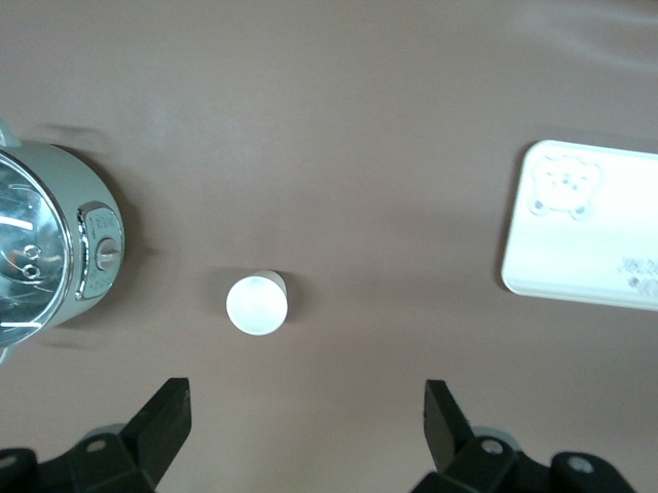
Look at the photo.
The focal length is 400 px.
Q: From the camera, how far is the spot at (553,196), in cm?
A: 56.9 centimetres, roughly.
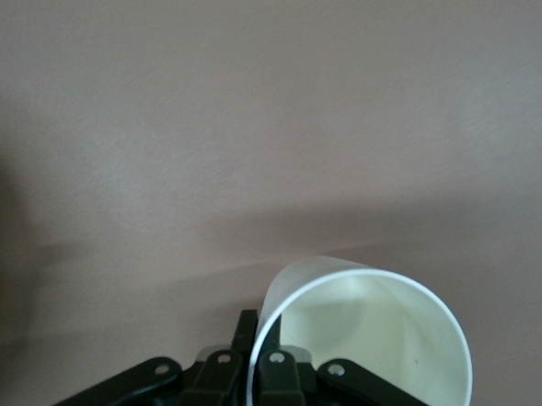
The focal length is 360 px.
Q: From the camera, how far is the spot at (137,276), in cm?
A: 22.9 centimetres, roughly.
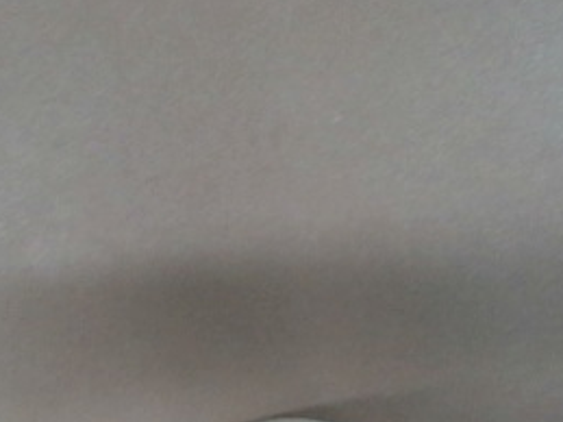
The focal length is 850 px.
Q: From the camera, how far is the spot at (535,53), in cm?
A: 21.6 centimetres, roughly.
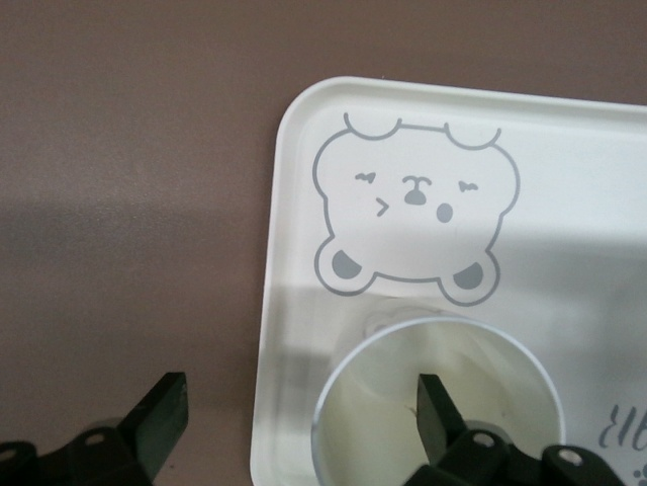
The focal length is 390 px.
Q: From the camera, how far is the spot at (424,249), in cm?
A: 19.8 centimetres, roughly.
